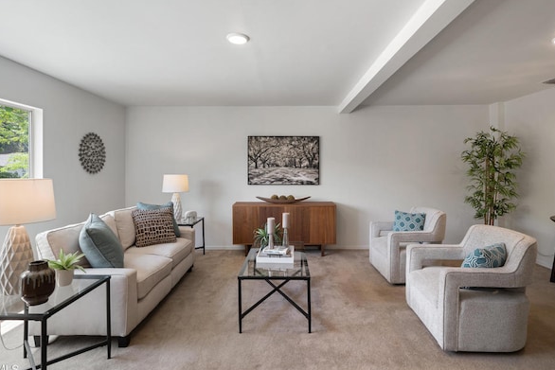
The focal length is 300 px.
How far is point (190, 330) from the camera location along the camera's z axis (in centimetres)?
243

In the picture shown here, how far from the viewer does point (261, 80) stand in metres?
3.67

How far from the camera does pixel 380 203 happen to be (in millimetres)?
5008

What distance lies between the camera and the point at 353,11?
2100 mm

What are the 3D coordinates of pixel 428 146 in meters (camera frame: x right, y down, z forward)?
(2.50, -0.64, 4.96)

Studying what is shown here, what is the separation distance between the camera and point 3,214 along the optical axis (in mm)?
1744

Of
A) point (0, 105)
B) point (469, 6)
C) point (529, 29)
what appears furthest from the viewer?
point (0, 105)

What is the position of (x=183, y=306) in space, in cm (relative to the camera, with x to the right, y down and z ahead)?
(-89, 115, 288)

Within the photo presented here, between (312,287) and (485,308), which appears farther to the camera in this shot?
(312,287)

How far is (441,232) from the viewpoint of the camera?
349 centimetres

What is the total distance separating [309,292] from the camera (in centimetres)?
238

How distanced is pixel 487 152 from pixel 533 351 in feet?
10.1

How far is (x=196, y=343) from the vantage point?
2255mm

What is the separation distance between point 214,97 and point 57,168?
2.20 metres

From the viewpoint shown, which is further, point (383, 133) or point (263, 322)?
point (383, 133)

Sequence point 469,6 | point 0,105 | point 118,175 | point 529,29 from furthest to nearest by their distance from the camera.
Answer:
point 118,175 → point 0,105 → point 529,29 → point 469,6

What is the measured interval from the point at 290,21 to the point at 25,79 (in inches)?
115

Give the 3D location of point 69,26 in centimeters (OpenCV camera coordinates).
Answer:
(-160, -122, 235)

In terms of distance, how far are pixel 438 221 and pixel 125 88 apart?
14.0 ft

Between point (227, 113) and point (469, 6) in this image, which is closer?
point (469, 6)

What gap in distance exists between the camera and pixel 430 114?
496 cm

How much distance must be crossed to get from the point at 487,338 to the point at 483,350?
3.6 inches

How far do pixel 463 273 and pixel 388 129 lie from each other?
3372 mm
